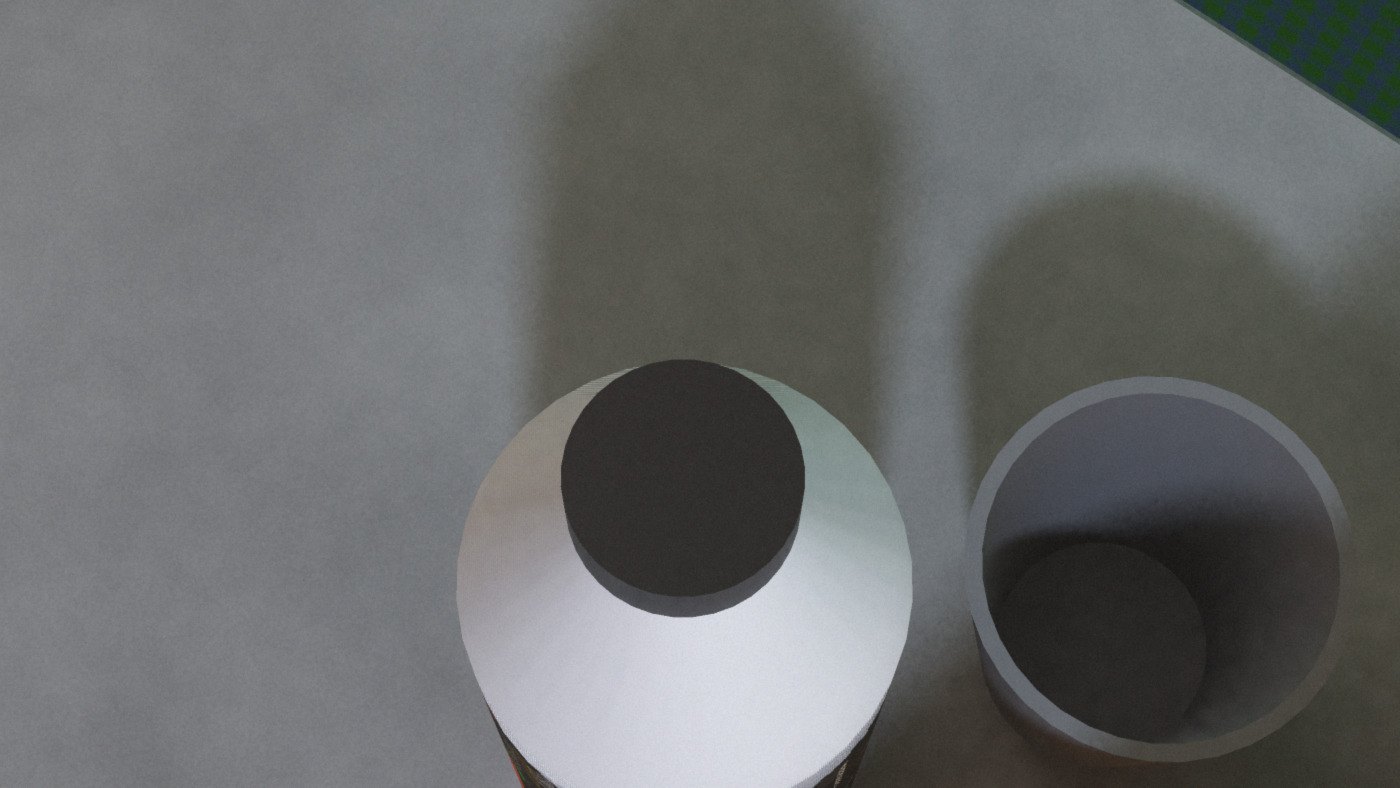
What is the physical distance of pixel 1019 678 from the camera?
478mm

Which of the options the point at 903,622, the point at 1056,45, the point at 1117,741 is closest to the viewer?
the point at 903,622

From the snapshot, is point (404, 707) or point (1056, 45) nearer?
point (404, 707)

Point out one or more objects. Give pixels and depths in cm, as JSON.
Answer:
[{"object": "bottle", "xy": [684, 586], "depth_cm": 34.9}]

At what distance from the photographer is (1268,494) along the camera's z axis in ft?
1.653

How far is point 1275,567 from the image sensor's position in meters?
0.513

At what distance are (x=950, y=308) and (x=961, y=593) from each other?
0.058m

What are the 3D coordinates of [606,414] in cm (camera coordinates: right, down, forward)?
(-1.2, 0.3, 35.5)

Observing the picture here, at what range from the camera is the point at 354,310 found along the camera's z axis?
57.5 centimetres

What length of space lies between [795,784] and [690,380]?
8.0cm

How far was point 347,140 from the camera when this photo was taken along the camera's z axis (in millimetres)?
584

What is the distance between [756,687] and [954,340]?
0.651ft

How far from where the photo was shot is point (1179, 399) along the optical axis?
49.2cm

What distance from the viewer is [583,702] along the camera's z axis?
39.1cm

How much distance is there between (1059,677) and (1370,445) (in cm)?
7.9

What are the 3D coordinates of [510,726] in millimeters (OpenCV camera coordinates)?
(-27, 47, 407)

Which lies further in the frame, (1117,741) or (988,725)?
(988,725)

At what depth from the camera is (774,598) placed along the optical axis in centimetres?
37.6
